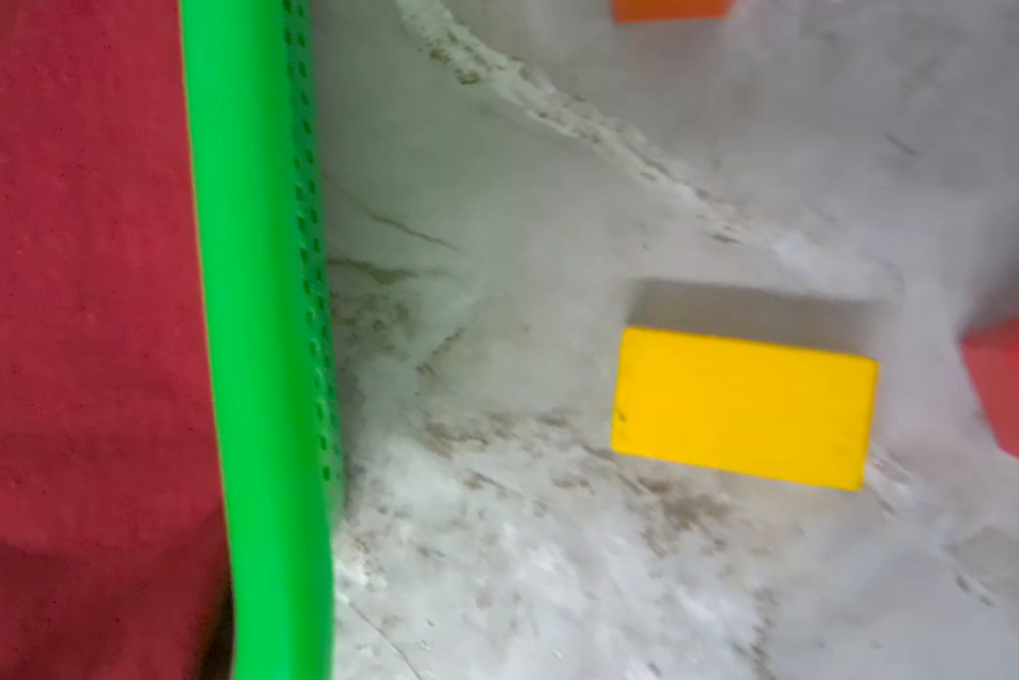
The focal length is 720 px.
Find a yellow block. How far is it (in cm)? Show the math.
Location: (722, 404)
Edges: (617, 391), (869, 425)
Size in the image = √((869 - 617)² + (425 - 391)²) = 254 px
Real size ≈ 5.8 cm
Distance from the camera = focal length · real size / size in the image = 720 · 5.8 / 254 = 16.4 cm
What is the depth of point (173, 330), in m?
0.181
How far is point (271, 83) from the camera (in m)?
0.115
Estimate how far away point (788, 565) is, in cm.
18.7
